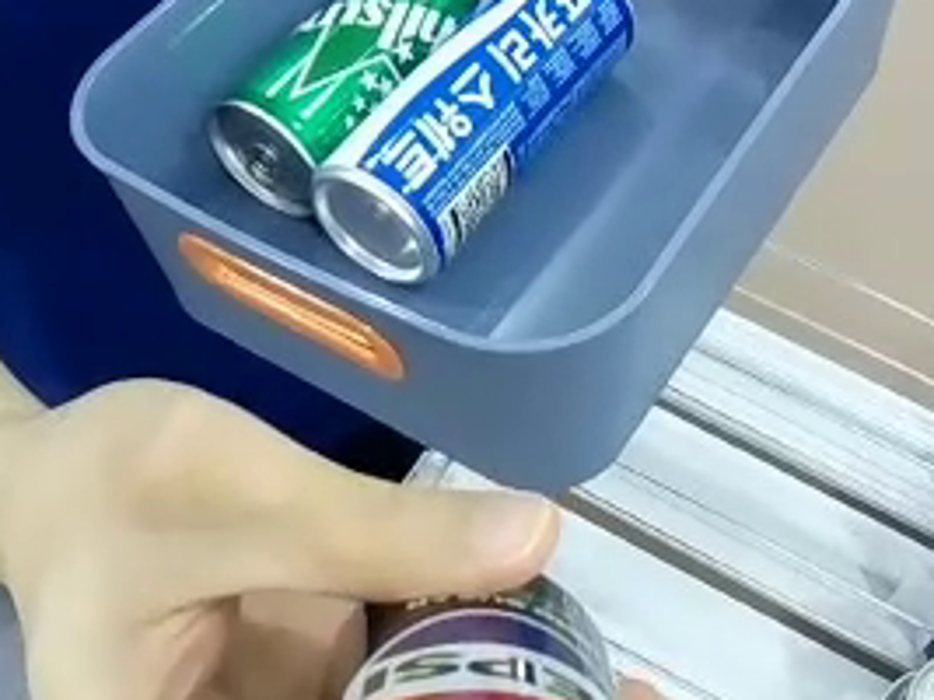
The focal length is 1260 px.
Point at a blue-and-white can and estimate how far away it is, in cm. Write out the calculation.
Location: (425, 169)
Endpoints: (425, 60), (527, 161)
Apparent size = sqrt((527 - 425)^2 + (161 - 60)^2) = 144 px
Physical size: about 4.8 cm
Depth = focal length * physical size / apparent size = 1260 * 4.8 / 144 = 42.0 cm
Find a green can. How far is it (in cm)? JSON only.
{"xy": [400, 5], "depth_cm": 42.2}
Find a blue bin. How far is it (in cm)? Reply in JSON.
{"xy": [526, 362], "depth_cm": 32.0}
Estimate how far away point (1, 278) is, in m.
0.506
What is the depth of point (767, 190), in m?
0.388
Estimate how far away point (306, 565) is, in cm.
23.3
